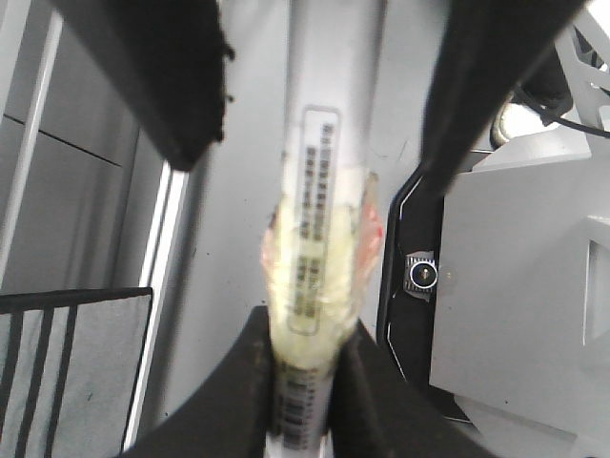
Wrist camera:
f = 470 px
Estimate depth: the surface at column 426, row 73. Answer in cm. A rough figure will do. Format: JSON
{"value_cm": 107}

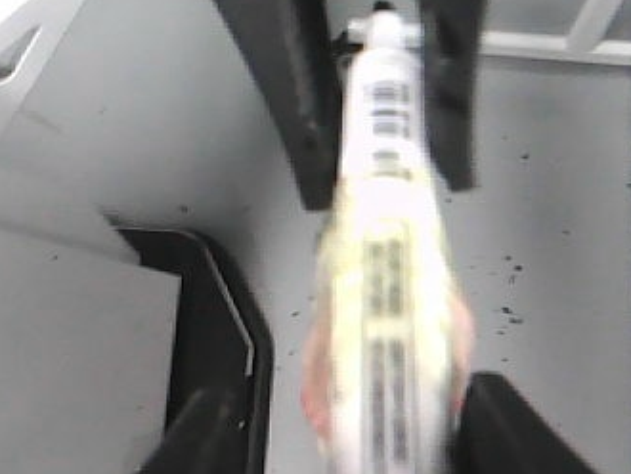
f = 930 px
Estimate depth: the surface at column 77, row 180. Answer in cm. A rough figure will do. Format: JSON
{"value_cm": 119}

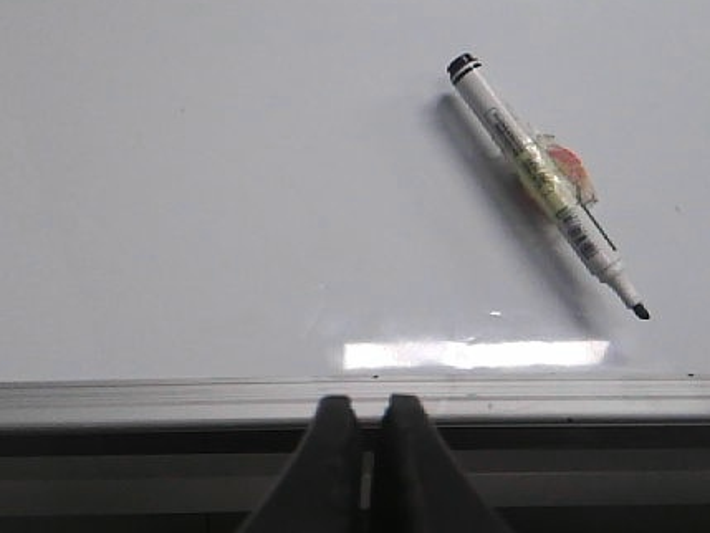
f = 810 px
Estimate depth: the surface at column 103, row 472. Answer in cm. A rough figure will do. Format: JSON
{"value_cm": 35}

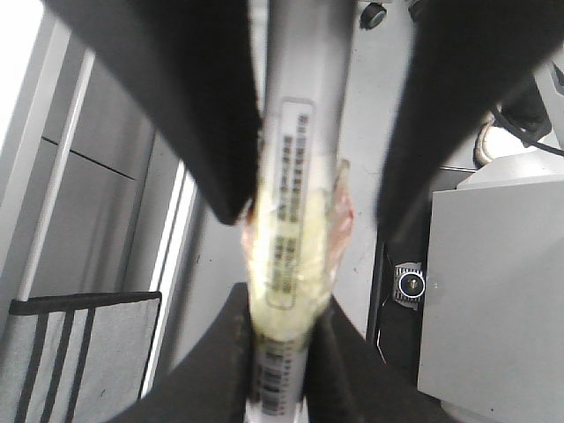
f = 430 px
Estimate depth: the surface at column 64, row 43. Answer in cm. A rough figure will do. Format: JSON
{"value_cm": 34}

